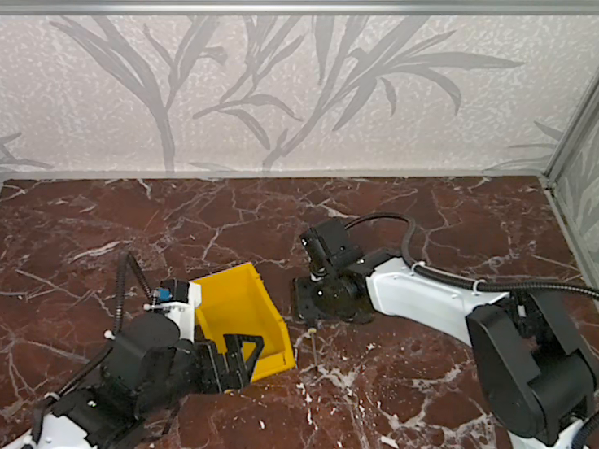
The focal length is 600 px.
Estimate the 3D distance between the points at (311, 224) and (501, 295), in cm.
59.8
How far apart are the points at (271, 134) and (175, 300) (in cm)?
56.0
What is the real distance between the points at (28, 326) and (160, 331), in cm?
46.1
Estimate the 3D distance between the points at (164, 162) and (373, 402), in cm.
64.5
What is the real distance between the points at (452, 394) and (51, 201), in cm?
82.1
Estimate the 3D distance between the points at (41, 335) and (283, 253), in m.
0.448
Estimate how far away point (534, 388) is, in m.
0.542
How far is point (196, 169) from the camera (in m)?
1.268
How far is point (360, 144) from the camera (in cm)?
123.1
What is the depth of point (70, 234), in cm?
114.7
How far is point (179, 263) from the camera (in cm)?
110.3
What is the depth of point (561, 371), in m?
0.555
